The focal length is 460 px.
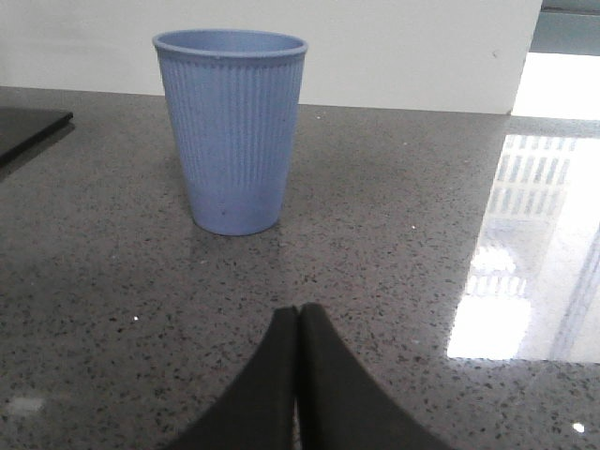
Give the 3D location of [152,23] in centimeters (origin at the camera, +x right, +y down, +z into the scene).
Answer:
(-16.9, -21.4, 51.8)

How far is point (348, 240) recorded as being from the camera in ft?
0.932

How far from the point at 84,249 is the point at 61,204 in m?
0.065

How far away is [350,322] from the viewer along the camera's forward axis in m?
0.220

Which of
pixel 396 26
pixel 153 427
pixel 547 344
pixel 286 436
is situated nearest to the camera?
pixel 286 436

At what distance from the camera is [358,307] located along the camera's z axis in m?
0.229

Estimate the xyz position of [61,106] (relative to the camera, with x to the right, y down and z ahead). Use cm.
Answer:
(-25.7, -11.6, 49.2)

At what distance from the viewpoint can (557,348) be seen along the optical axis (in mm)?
212

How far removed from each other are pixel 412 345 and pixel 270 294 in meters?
0.073

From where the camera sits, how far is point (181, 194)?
1.079 feet

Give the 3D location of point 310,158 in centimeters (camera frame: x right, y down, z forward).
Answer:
(0.6, -5.0, 40.4)

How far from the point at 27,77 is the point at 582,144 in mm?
613

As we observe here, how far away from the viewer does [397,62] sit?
53.5 cm

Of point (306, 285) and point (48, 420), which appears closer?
point (48, 420)

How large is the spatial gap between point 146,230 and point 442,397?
19.2 centimetres

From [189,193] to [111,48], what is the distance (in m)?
0.344

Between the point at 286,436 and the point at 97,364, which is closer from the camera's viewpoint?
the point at 286,436

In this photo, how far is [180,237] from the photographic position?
0.277 metres

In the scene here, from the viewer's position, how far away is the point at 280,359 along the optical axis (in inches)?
3.29

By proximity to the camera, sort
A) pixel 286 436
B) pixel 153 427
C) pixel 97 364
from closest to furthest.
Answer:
pixel 286 436, pixel 153 427, pixel 97 364

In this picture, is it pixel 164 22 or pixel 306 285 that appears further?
pixel 164 22

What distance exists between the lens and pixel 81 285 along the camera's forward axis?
0.767ft

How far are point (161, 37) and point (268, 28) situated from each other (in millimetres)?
296
